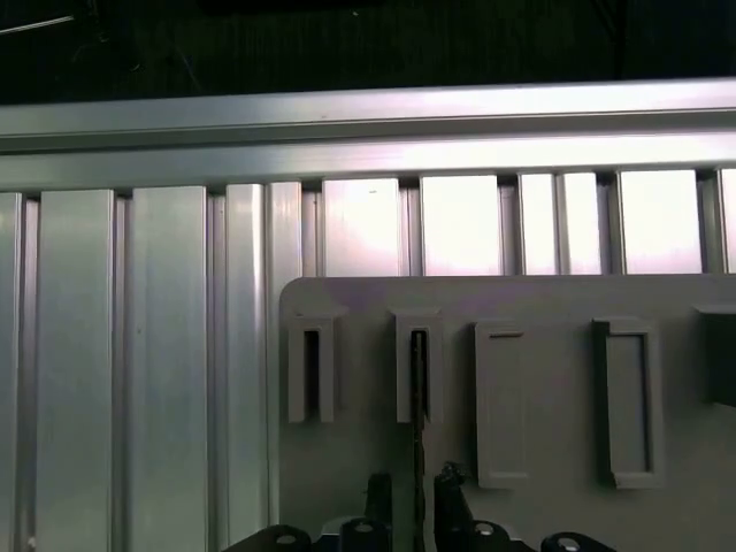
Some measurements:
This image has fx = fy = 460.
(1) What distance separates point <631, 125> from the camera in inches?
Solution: About 7.2 inches
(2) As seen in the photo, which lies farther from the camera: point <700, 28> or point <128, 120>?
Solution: Point <700, 28>
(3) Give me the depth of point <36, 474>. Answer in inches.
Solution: About 7.2 inches
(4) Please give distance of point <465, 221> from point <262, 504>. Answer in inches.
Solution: About 5.4 inches
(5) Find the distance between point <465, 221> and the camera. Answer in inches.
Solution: About 7.2 inches
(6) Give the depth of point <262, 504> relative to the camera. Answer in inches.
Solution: About 7.1 inches
